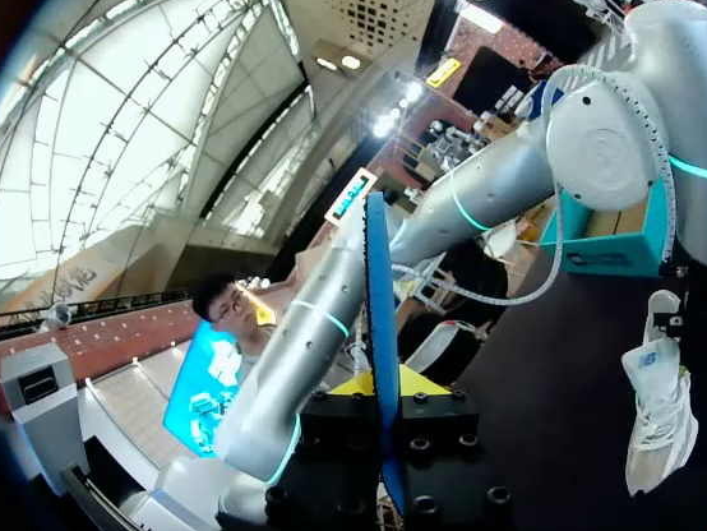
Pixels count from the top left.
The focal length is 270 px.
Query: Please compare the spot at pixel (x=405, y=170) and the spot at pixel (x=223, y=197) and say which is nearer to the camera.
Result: The spot at pixel (x=223, y=197)
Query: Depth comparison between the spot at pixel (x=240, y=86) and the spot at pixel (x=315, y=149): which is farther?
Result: The spot at pixel (x=315, y=149)
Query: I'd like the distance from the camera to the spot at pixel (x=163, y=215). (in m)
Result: 4.04 metres
